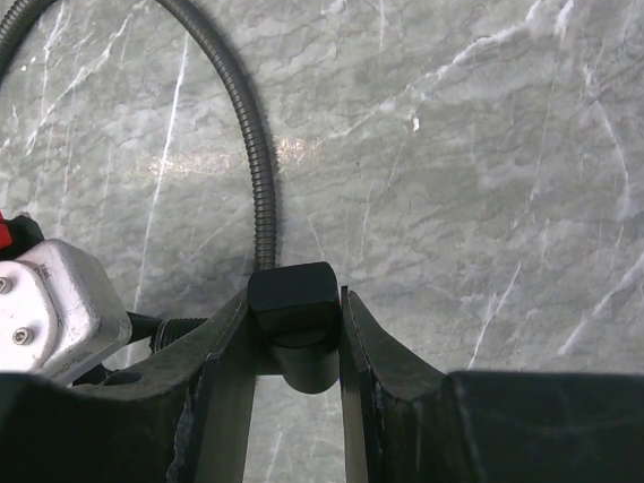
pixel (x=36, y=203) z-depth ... 32.8cm
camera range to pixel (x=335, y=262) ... 28.1cm
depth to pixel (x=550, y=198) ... 24.8cm
